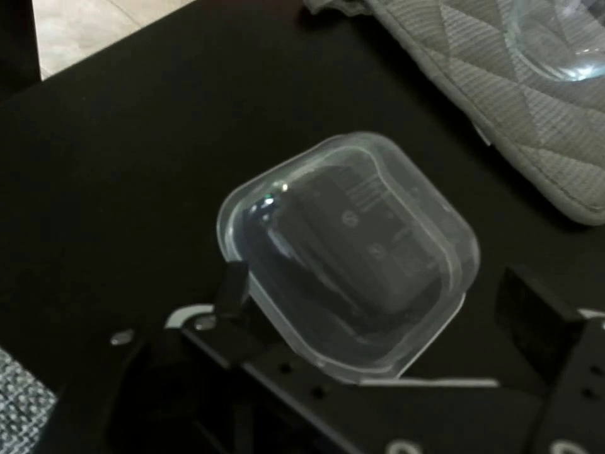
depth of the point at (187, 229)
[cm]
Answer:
16.9 centimetres
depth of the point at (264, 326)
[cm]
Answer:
16.3 centimetres
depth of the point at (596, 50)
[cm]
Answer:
30.2 centimetres
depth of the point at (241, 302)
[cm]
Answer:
13.0 centimetres
